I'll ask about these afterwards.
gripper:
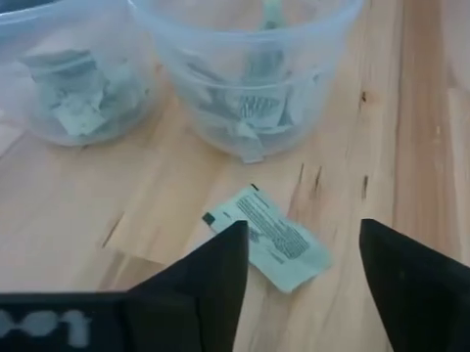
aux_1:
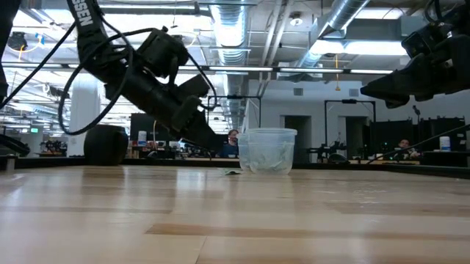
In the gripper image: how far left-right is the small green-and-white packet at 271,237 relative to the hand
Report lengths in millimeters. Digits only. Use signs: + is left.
14
